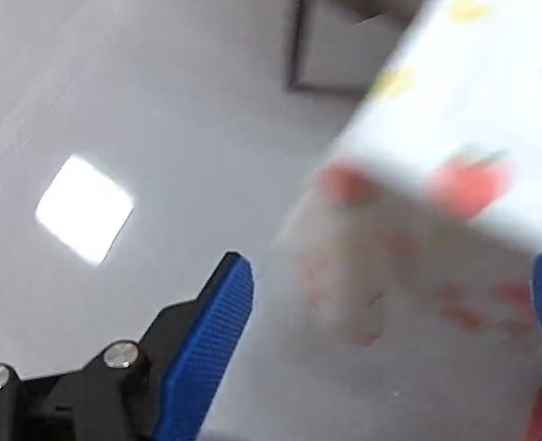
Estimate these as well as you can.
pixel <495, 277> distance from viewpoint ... 285 mm.
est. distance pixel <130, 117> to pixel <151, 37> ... 254 mm.
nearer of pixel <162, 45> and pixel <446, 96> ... Pixel <446, 96>.
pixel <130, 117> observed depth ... 1166 mm.
